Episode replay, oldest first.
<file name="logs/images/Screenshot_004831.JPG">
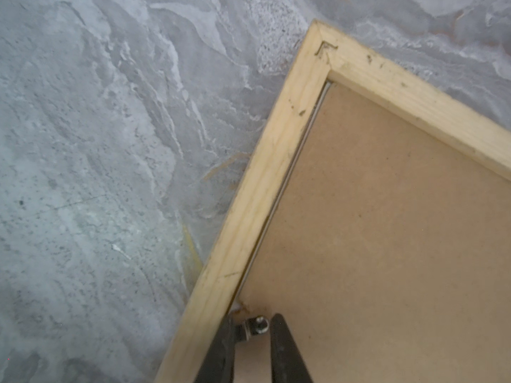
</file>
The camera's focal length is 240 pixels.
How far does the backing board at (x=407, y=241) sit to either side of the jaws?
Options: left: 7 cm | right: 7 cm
right: 7 cm
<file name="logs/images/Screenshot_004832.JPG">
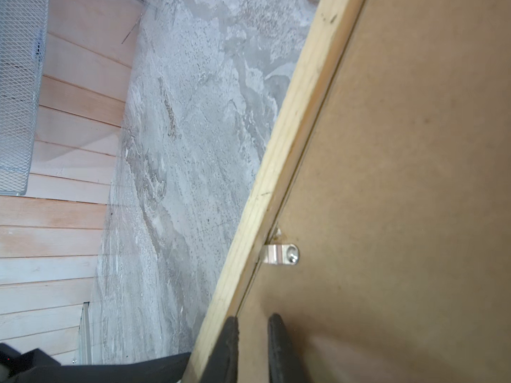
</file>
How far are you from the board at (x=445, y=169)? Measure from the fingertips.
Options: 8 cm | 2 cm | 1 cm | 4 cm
8 cm
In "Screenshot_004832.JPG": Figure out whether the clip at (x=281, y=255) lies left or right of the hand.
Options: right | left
right
